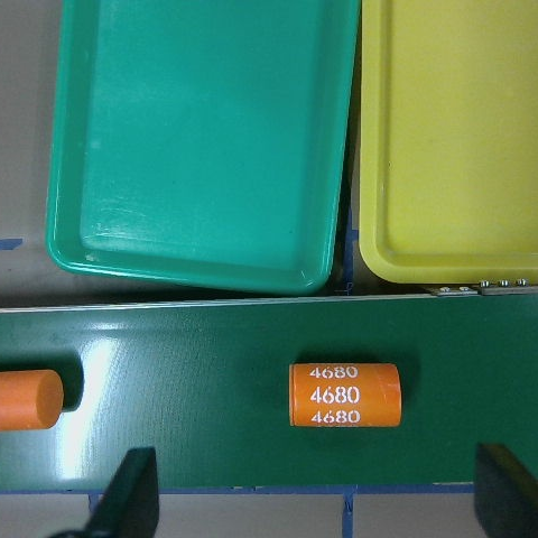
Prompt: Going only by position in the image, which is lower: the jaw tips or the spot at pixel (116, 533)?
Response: The spot at pixel (116, 533) is lower in the image.

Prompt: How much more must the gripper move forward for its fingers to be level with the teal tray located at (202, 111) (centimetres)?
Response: That'd be 32.7cm.

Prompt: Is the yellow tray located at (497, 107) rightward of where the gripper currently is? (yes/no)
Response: yes

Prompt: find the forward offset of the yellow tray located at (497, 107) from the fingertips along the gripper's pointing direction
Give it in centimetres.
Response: 31.8cm along the approach axis.

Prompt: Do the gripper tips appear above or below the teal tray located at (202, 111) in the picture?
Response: The gripper tips appear below the teal tray located at (202, 111) in the picture.

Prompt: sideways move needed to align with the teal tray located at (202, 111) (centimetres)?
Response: I'd say 7.7cm left.

